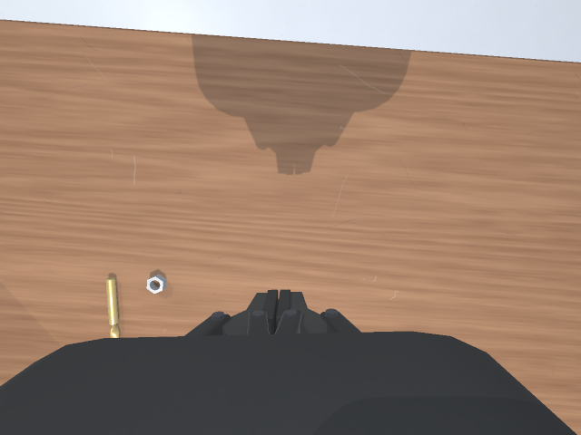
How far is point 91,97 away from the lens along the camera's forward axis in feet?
0.741

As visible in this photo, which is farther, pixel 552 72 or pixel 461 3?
pixel 461 3

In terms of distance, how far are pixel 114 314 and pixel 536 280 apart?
1.152 feet

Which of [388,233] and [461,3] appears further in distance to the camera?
[461,3]

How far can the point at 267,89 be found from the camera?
22.5 centimetres

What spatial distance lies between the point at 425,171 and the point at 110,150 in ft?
0.821

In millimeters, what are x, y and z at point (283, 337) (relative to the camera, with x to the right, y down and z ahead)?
(-1, 25, 60)

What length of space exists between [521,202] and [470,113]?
8.3 cm

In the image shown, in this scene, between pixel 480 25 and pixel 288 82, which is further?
pixel 480 25

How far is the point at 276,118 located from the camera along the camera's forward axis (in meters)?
0.228

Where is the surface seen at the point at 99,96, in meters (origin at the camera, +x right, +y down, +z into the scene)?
(-0.148, -0.094, 0.226)

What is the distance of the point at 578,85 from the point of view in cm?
22.5

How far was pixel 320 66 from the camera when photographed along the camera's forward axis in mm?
223

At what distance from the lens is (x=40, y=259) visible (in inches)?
9.50

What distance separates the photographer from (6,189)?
23.4 cm

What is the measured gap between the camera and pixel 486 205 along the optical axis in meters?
0.236

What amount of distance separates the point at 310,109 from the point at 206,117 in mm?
81
